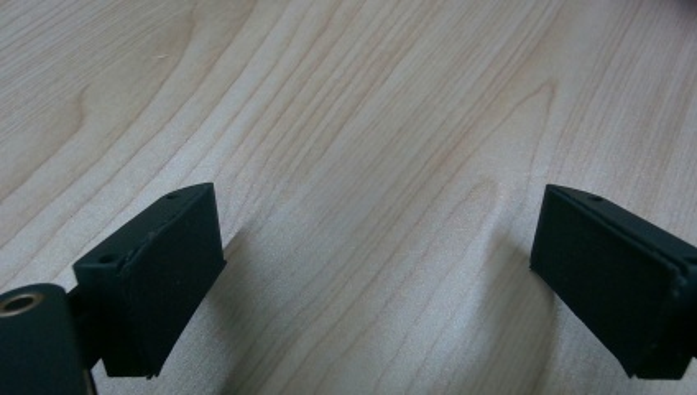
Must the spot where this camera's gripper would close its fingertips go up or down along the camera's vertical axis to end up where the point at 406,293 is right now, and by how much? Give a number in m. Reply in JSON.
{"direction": "down", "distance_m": 0.019}

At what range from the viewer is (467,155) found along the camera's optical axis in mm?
115

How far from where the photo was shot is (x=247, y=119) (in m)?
0.120

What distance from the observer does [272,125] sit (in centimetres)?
11.9

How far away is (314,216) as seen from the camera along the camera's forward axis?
0.348 ft

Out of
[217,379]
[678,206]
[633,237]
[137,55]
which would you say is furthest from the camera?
[137,55]

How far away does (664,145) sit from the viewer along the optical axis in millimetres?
118

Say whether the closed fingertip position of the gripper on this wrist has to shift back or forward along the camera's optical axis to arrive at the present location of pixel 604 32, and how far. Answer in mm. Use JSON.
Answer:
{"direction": "forward", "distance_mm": 26}

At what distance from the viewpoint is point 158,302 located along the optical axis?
0.216ft

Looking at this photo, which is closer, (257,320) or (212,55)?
(257,320)

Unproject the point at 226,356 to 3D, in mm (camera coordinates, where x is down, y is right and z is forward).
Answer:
(40, -31, 90)

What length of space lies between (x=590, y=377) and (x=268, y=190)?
0.327 ft

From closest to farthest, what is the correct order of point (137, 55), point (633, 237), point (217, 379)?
1. point (633, 237)
2. point (217, 379)
3. point (137, 55)

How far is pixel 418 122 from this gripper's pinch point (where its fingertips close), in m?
0.036

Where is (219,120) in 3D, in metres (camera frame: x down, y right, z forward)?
(-0.026, -0.044, 0.120)

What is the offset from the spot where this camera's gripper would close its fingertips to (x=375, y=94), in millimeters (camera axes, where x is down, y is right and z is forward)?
(-44, 0, 12)

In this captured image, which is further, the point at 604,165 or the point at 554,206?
the point at 604,165

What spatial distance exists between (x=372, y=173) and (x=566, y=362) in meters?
0.072

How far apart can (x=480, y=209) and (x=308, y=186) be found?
0.173ft

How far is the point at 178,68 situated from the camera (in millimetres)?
130

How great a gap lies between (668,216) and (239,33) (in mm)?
158

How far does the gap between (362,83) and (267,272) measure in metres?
0.073

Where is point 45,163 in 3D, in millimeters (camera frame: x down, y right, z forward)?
(-11, -97, 113)

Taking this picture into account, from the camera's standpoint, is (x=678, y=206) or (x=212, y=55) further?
(x=212, y=55)

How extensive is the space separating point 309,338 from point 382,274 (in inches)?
1.00

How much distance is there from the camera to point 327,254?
0.101 metres

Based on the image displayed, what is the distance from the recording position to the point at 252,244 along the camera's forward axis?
0.102 meters
